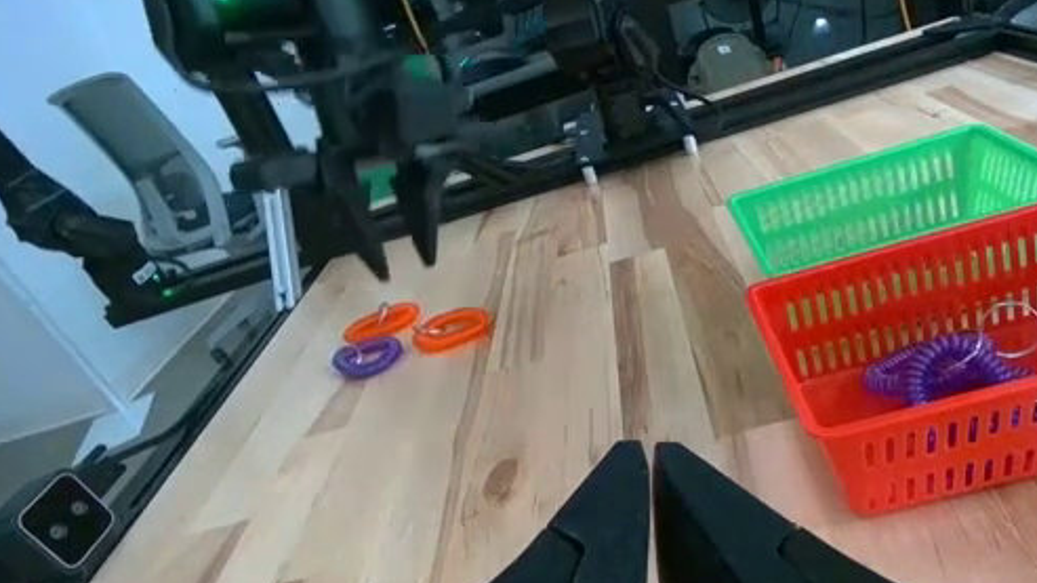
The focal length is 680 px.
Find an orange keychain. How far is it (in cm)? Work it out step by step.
Position in the image: (381, 325)
Endpoints: (345, 340), (414, 305)
Apparent size = √((414 − 345)² + (340 − 305)²) = 77 px
Physical size ≈ 6.3 cm
Depth = focal length × physical size / apparent size = 680 × 6.3 / 77 = 55.6 cm
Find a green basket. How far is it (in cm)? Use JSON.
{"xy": [966, 173], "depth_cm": 39.3}
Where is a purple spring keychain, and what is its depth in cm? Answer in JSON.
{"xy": [947, 367], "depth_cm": 28.1}
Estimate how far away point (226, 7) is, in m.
0.378
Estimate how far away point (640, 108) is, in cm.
70.0
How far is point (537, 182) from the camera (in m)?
0.731
